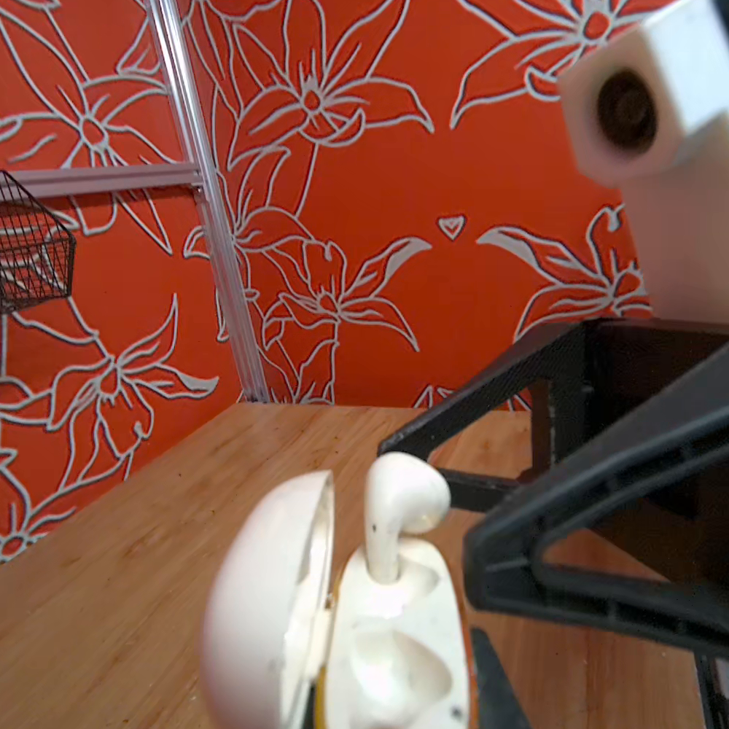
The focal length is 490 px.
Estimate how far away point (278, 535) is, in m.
0.075
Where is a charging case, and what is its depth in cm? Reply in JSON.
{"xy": [383, 649], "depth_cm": 7.0}
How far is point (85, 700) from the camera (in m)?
0.385
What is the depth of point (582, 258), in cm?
69.6
